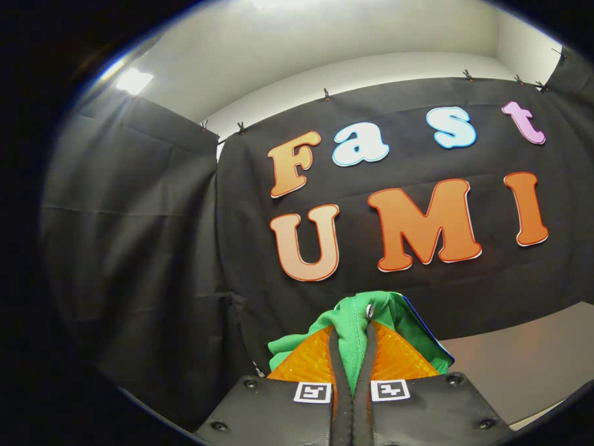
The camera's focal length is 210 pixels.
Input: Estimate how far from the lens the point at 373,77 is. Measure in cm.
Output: Roughly 101.7 cm from the viewpoint.
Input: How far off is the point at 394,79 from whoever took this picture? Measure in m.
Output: 0.943 m from the camera.
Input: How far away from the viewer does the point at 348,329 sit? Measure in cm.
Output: Somewhere near 10.7 cm.
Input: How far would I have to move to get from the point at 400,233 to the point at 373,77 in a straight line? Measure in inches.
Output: Approximately 47.8 in.
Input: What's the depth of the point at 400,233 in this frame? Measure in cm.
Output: Depth: 66.1 cm.
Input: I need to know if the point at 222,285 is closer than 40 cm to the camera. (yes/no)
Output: No
